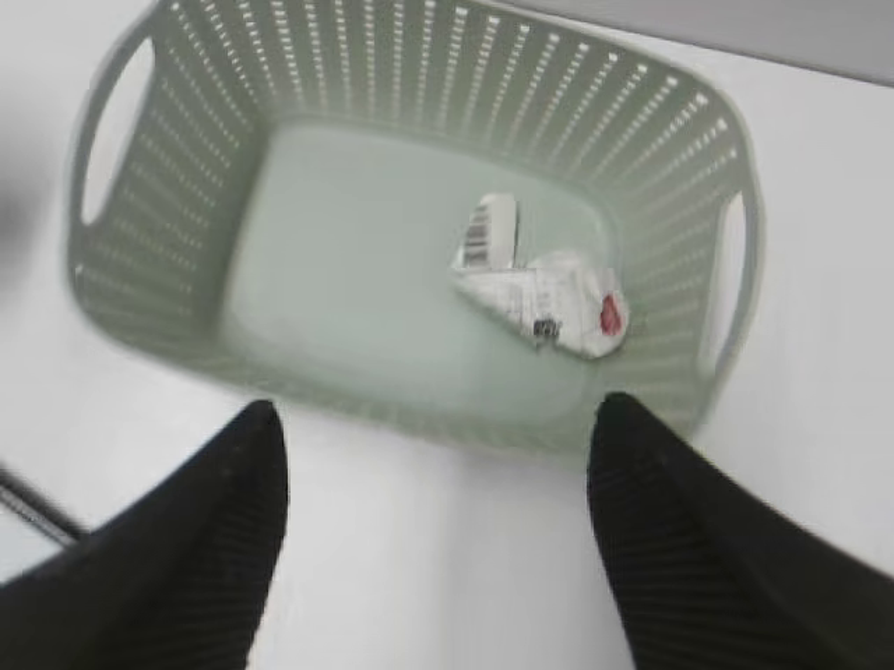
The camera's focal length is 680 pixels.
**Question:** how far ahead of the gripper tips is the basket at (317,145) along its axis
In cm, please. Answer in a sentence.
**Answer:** For the fingertips to be even with the basket at (317,145), the arm must advance 20.6 cm.

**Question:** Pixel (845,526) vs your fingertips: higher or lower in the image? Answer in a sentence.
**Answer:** Pixel (845,526) is lower in the image.

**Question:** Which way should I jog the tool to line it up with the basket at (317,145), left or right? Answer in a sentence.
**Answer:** The basket at (317,145) lies to the gripper's left.

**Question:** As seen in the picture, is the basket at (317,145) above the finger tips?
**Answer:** Yes.

